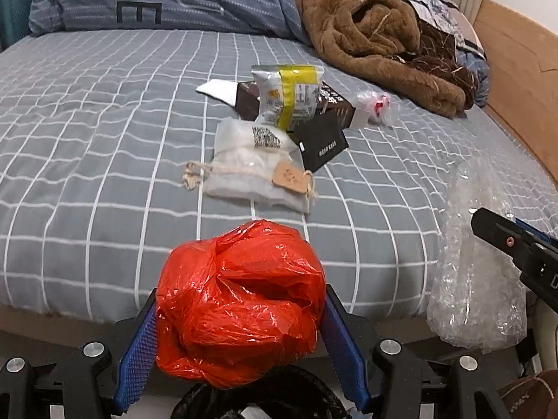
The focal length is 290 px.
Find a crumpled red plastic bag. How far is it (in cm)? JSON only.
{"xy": [239, 305], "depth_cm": 9.7}
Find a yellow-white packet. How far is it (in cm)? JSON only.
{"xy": [290, 94], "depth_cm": 29.1}
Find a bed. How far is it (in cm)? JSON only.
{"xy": [57, 180], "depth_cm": 25.6}
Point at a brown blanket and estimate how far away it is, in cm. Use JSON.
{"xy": [373, 31], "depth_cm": 64.5}
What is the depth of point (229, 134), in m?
0.285
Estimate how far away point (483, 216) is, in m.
0.131
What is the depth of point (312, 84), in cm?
29.4
